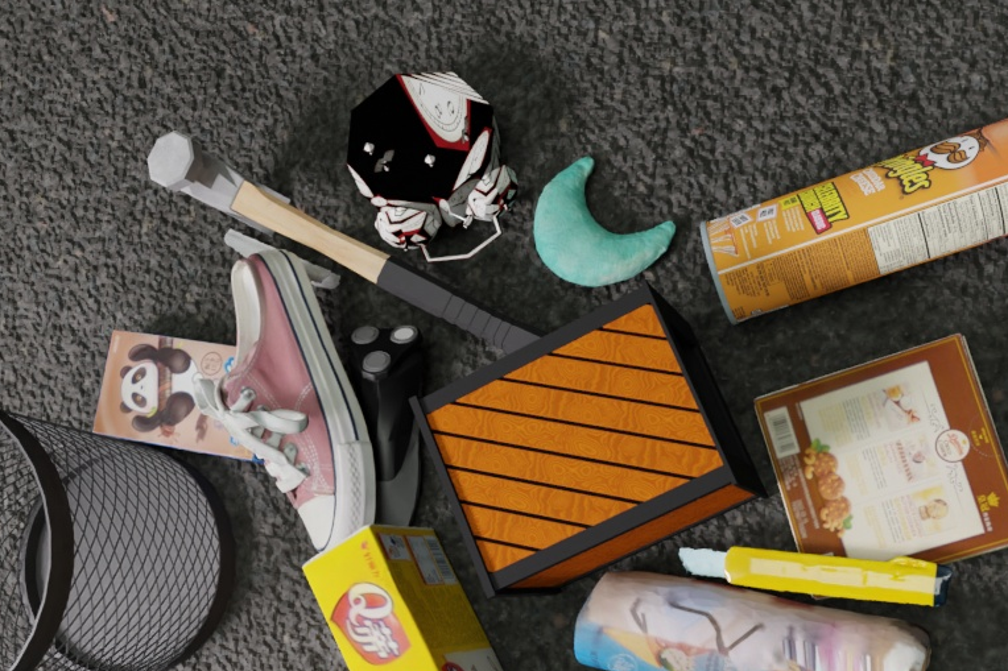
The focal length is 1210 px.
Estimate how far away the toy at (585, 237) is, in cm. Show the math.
Opposite edges: (545, 184), (649, 267)
True size parallel to the image plane ≈ 9.8 cm
Size in pixels = √((649 − 545)² + (267 − 184)²) = 133 px
Depth = focal length × true size ÷ size in pixels = 1210 × 9.8 ÷ 133 = 89.2 cm
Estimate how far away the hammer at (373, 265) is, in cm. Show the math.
Opposite edges: (151, 149), (533, 341)
True size parallel to the image plane ≈ 31.9 cm
Size in pixels = √((533 − 151)² + (341 − 149)²) = 428 px
Depth = focal length × true size ÷ size in pixels = 1210 × 31.9 ÷ 428 = 90.2 cm
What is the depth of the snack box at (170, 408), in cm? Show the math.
Opposite edges: (93, 428), (254, 455)
True size parallel to the image plane ≈ 13.1 cm
Size in pixels = √((254 − 93)² + (455 − 428)²) = 163 px
Depth = focal length × true size ÷ size in pixels = 1210 × 13.1 ÷ 163 = 97.2 cm
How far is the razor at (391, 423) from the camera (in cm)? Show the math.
Opposite edges: (367, 325), (408, 524)
True size parallel to the image plane ≈ 15.3 cm
Size in pixels = √((408 − 367)² + (524 − 325)²) = 203 px
Depth = focal length × true size ÷ size in pixels = 1210 × 15.3 ÷ 203 = 91.2 cm
